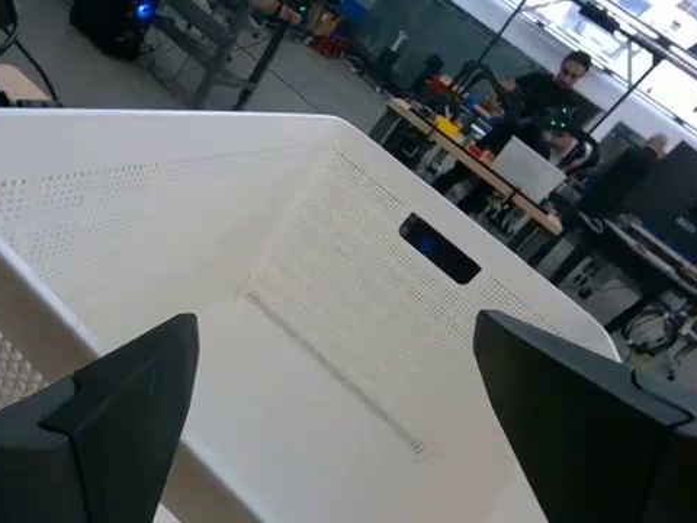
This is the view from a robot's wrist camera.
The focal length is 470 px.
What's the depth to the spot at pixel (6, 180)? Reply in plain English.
From the lens, the spot at pixel (6, 180) is about 151 millimetres away.
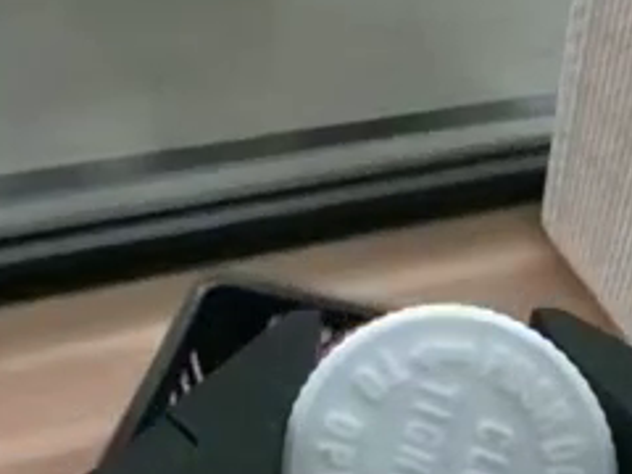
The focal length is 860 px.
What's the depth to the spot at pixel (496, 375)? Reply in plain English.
From the lens, the spot at pixel (496, 375) is about 74 millimetres away.
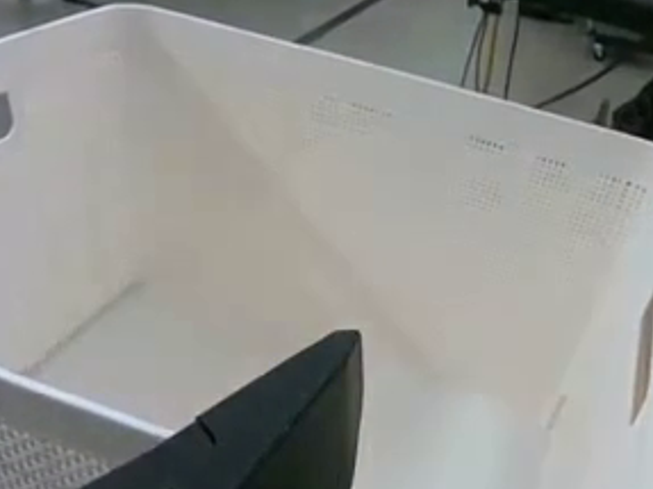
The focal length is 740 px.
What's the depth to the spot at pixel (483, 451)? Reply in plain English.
From the lens, the spot at pixel (483, 451) is about 475 millimetres away.
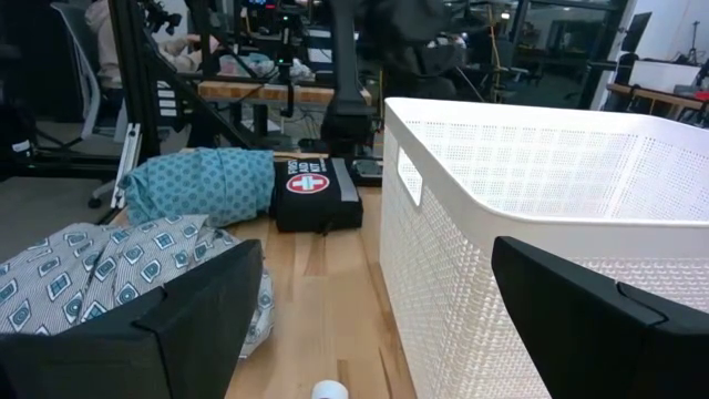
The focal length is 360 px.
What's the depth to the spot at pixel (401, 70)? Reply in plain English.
From the lens, the spot at pixel (401, 70) is about 509 millimetres away.
